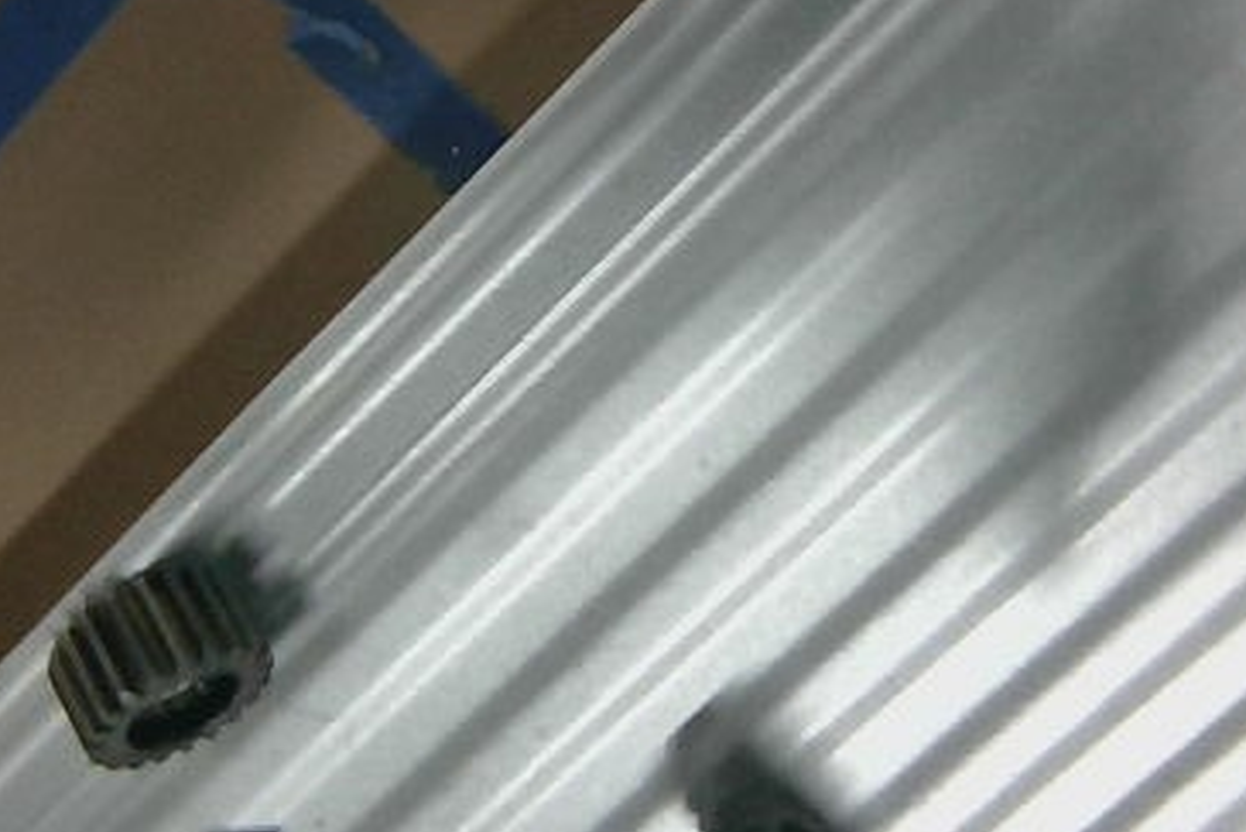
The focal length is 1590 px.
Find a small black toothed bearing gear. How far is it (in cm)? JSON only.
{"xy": [162, 659], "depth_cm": 16.7}
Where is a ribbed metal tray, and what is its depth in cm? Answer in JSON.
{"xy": [1090, 337], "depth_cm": 17.3}
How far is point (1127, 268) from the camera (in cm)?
17.1
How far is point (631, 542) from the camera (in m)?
0.18
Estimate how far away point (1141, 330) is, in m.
0.17
